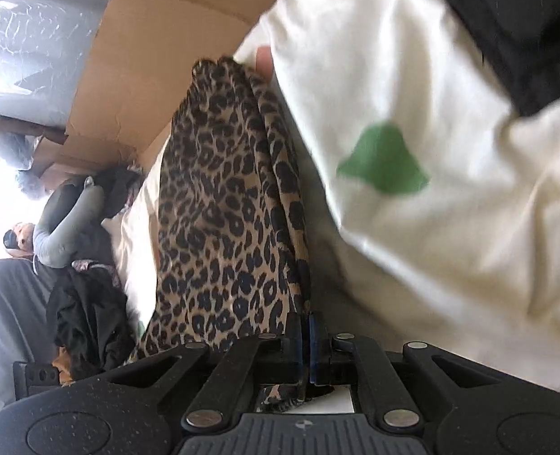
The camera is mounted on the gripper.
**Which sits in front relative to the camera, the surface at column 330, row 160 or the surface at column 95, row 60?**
the surface at column 330, row 160

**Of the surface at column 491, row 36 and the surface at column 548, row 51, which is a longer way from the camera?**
the surface at column 491, row 36

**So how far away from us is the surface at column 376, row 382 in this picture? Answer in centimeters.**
6.8 centimeters

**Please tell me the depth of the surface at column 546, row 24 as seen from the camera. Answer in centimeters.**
9.5 centimeters

